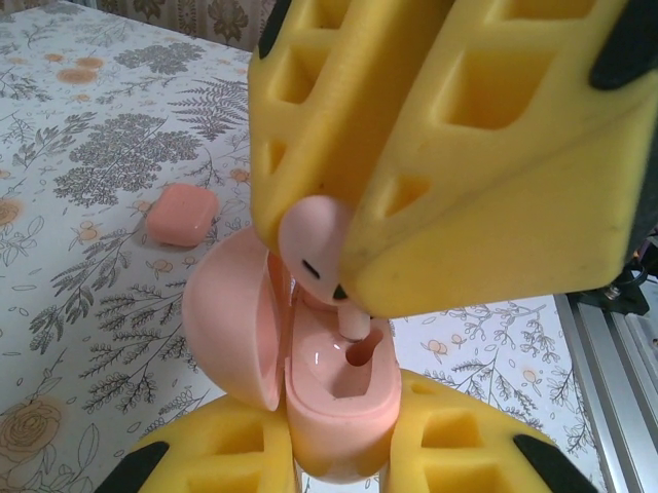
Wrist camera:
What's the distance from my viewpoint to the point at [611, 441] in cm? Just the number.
25.5
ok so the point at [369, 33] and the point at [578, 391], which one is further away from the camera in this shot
point at [578, 391]
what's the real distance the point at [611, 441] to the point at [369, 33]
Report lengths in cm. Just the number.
30.4
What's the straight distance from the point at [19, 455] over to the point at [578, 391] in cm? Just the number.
33.1
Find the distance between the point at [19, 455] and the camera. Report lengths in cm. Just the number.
18.7
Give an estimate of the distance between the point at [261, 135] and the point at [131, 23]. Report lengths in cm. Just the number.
68.9
